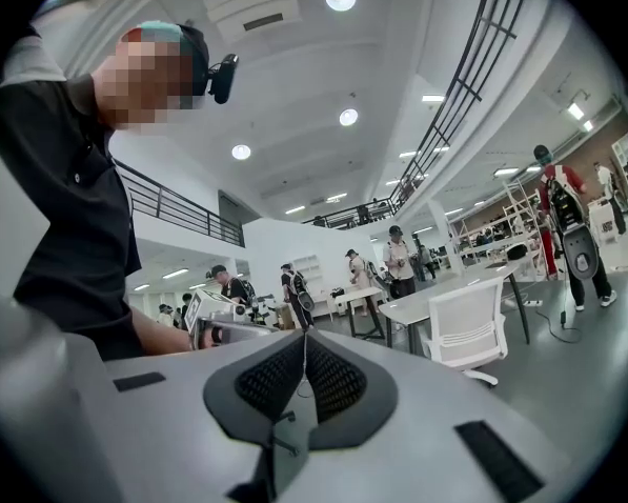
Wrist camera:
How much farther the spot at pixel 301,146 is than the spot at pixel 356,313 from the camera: 2.3 feet.
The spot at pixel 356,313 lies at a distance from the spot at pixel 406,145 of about 22.6 feet.
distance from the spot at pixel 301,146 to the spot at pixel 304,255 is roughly 12.7 feet
